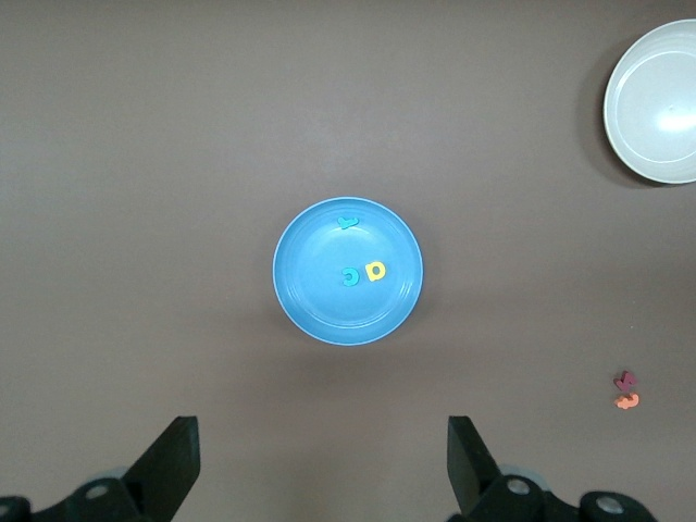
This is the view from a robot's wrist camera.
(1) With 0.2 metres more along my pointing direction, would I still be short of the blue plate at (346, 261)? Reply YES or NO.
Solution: YES
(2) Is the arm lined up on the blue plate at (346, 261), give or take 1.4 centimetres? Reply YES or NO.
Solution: NO
